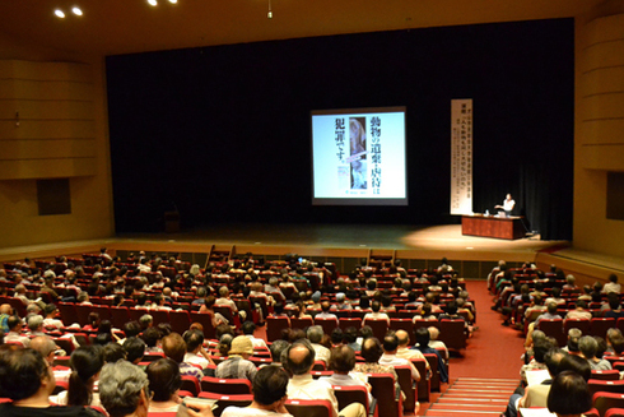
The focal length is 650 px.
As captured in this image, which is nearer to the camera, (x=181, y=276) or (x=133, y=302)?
(x=133, y=302)

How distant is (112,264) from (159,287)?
3.40 meters

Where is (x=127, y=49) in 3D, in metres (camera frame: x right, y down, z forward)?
(-5.47, -4.74, 19.74)

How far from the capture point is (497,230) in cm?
1692

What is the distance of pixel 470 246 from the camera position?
1609cm

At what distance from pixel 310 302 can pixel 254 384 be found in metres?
6.86

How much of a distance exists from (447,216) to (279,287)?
10.0 metres

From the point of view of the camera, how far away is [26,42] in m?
19.4

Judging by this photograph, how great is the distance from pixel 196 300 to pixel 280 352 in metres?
5.44

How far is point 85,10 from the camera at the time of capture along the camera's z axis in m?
16.7

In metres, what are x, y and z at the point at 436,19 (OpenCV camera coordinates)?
(3.10, -4.69, 16.07)

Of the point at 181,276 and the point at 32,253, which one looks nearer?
the point at 181,276

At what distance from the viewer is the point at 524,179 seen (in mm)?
17611

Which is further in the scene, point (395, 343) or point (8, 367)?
point (395, 343)

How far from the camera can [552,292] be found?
32.9 ft

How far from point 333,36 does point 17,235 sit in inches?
434

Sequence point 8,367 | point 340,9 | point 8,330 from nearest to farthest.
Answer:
point 8,367 < point 8,330 < point 340,9

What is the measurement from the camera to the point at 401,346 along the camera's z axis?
20.9 feet

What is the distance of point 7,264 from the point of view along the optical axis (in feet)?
51.4

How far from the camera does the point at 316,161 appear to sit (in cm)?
2059

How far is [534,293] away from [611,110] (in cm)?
636

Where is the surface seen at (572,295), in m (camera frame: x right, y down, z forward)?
(4.31, 1.43, 10.45)

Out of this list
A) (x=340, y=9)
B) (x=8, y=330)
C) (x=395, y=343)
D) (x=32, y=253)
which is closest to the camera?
(x=395, y=343)
